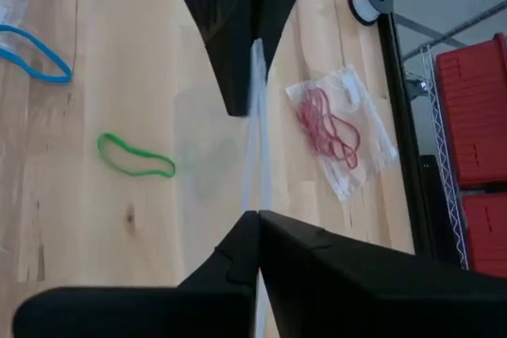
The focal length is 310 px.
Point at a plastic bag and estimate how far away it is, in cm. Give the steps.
Position in the image: (352, 148)
Opposite edges: (319, 79), (368, 179)
Span in pixels = sqrt((368 - 319)^2 + (179 - 79)^2) = 111 px
Real span ≈ 15.7 cm
Depth = focal length * real span / span in pixels = 310 * 15.7 / 111 = 43.8 cm
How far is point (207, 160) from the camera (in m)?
0.32
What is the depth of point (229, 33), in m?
0.12
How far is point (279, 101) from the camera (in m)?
0.38
